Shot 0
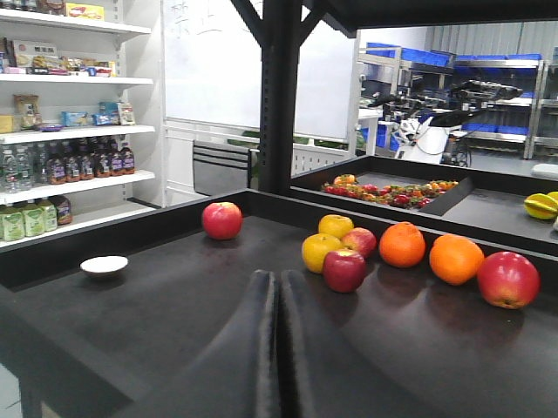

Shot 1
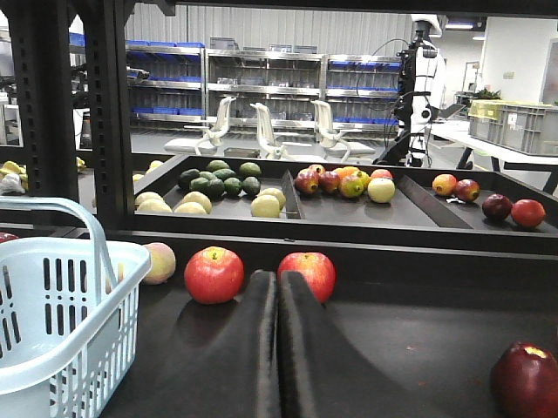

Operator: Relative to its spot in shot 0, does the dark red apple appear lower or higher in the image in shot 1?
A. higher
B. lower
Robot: A. higher
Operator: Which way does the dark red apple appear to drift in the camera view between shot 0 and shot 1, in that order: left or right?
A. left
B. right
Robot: B. right
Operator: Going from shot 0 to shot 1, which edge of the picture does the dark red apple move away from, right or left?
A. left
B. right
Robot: A. left
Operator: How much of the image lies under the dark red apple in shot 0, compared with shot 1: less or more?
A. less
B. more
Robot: A. less
